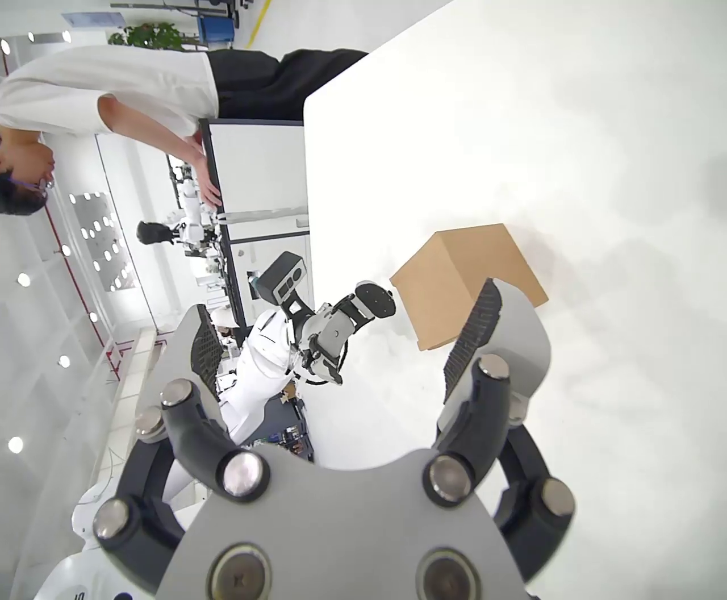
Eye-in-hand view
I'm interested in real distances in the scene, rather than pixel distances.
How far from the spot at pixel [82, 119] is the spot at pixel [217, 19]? approx. 15.3 ft
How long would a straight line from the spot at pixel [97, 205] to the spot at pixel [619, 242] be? approx. 24.2 ft
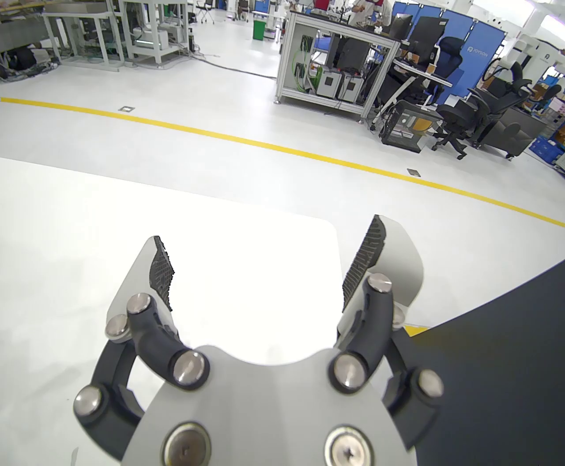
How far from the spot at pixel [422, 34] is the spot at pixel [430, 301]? approx. 8.6 ft
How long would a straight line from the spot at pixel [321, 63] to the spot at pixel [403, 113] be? approx. 4.1 ft
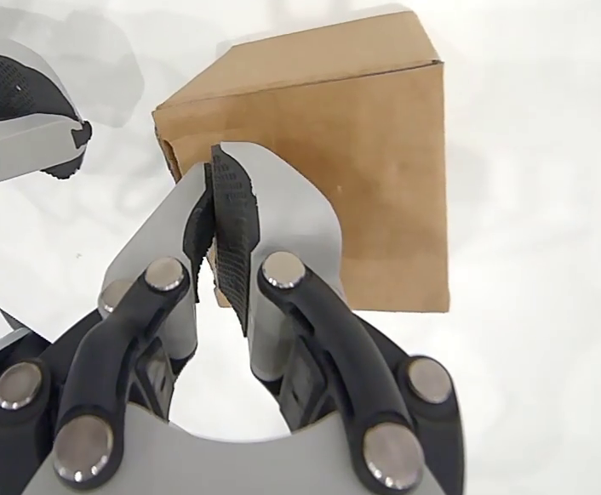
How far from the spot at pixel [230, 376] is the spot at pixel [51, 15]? approx. 0.9 ft
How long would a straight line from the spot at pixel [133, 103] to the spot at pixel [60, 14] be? approx. 0.2 ft
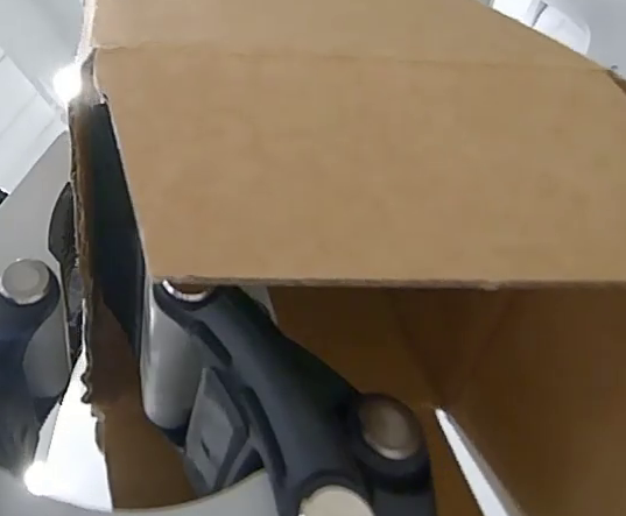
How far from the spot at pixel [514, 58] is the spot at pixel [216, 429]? approx. 0.3 ft
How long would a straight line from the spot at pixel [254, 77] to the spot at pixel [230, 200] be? approx. 0.1 ft
